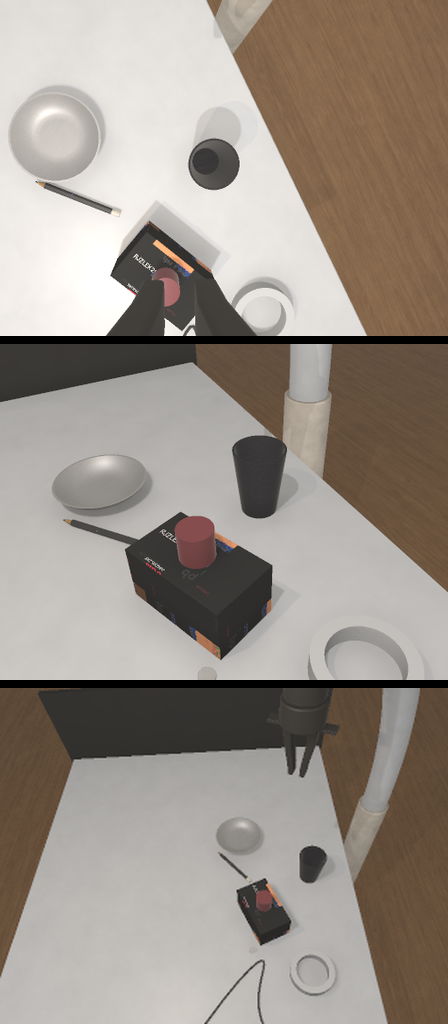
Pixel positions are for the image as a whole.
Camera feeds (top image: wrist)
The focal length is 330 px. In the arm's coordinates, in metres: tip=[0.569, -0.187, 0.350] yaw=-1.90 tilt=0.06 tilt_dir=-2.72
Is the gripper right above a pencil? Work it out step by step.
Pencil: pixel (79, 199)
Going straight down, the gripper lands at: (168, 187)
Gap right in the picture ≈ -0.142 m
Gap up in the picture ≈ -0.015 m
Picture right, in the arm's axes = (cos(yaw), sin(yaw)) = (cos(-1.90), sin(-1.90)) = (-0.323, -0.946)
Picture up, in the arm's axes = (-sin(yaw), cos(yaw)) = (0.946, -0.323)
Move = gap right × picture right + gap up × picture up = -0.142 × (-0.323, -0.946) + (-0.015) × (0.946, -0.323) = (0.032, 0.139) m
Target = tip + move = (0.569, -0.187) + (0.032, 0.139) = (0.601, -0.048) m
Distance to move = √(0.032² + 0.139²) = 0.143 m
Lined up (within 0.02 m)? 0.143 ≥ 0.02, so no
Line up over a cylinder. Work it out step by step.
Cylinder: pixel (168, 284)
Going straight down, the gripper lands at: (168, 187)
Gap right in the picture ≈ -0.001 m
Gap up in the picture ≈ -0.117 m
Picture right, in the arm's axes = (cos(yaw), sin(yaw)) = (cos(-1.90), sin(-1.90)) = (-0.323, -0.946)
Picture up, in the arm's axes = (-sin(yaw), cos(yaw)) = (0.946, -0.323)
Move = gap right × picture right + gap up × picture up = -0.001 × (-0.323, -0.946) + (-0.117) × (0.946, -0.323) = (-0.110, 0.039) m
Target = tip + move = (0.569, -0.187) + (-0.110, 0.039) = (0.459, -0.148) m
Distance to move = √((-0.110)² + 0.039²) = 0.117 m
Lined up before moving (within 0.02 m)? 0.117 ≥ 0.02, so no
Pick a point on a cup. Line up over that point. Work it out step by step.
Cup: pixel (213, 164)
Going straight down, the gripper lands at: (168, 187)
Gap right in the picture ≈ 0.075 m
Gap up in the picture ≈ 0.037 m
Picture right, in the arm's axes = (cos(yaw), sin(yaw)) = (cos(-1.90), sin(-1.90)) = (-0.323, -0.946)
Picture up, in the arm's axes = (-sin(yaw), cos(yaw)) = (0.946, -0.323)
Move = gap right × picture right + gap up × picture up = 0.075 × (-0.323, -0.946) + 0.037 × (0.946, -0.323) = (0.011, -0.083) m
Target = tip + move = (0.569, -0.187) + (0.011, -0.083) = (0.580, -0.270) m
Distance to move = √(0.011² + (-0.083)²) = 0.084 m
Lined up before moving (within 0.02 m)? 0.084 ≥ 0.02, so no
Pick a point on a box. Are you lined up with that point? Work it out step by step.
Box: pixel (157, 258)
Going straight down, the gripper lands at: (168, 187)
Gap right in the picture ≈ -0.018 m
Gap up in the picture ≈ -0.093 m
Picture right, in the arm's axes = (cos(yaw), sin(yaw)) = (cos(-1.90), sin(-1.90)) = (-0.323, -0.946)
Picture up, in the arm's axes = (-sin(yaw), cos(yaw)) = (0.946, -0.323)
Move = gap right × picture right + gap up × picture up = -0.018 × (-0.323, -0.946) + (-0.093) × (0.946, -0.323) = (-0.082, 0.047) m
Target = tip + move = (0.569, -0.187) + (-0.082, 0.047) = (0.487, -0.140) m
Distance to move = √((-0.082)² + 0.047²) = 0.095 m
Lined up (within 0.02 m)? 0.095 ≥ 0.02, so no
